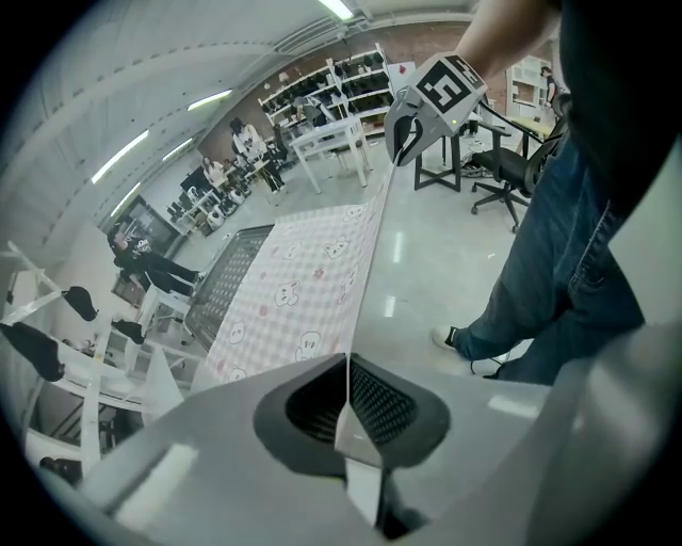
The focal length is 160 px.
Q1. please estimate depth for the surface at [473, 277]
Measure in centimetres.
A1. approximately 87.7 cm

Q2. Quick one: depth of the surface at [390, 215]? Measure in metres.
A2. approximately 1.416 m

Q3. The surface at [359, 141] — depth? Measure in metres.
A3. approximately 1.684 m

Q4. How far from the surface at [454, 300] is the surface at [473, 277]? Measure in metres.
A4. approximately 0.216 m

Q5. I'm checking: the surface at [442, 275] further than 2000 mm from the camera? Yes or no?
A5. no

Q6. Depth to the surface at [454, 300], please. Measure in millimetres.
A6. approximately 862 mm

